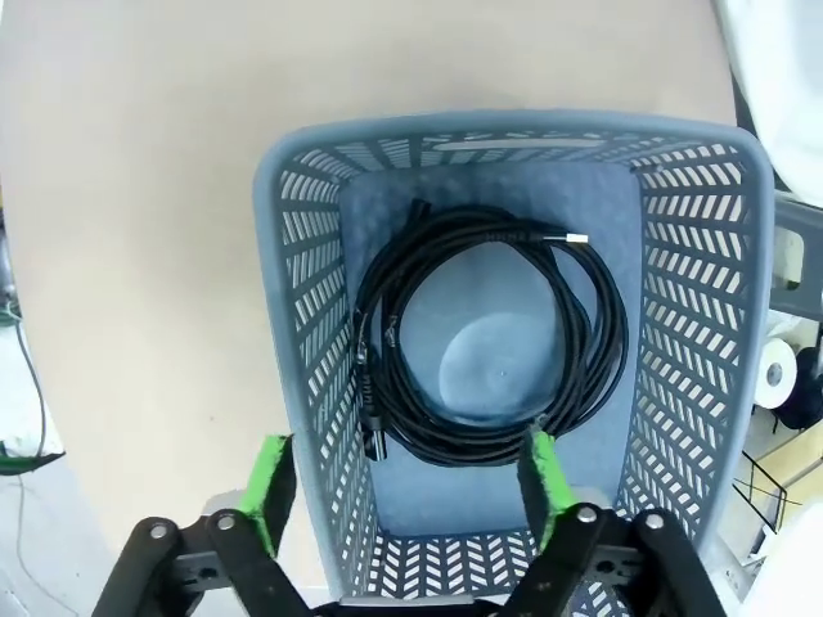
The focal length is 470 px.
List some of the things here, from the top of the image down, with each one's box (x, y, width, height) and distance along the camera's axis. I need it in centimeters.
gray plastic crate: [253, 111, 521, 487], 23.5 cm
coiled black cable: [354, 201, 274, 266], 30.7 cm
white tape roll: [755, 338, 42, 71], 114.4 cm
black wire rack: [733, 451, 57, 82], 112.3 cm

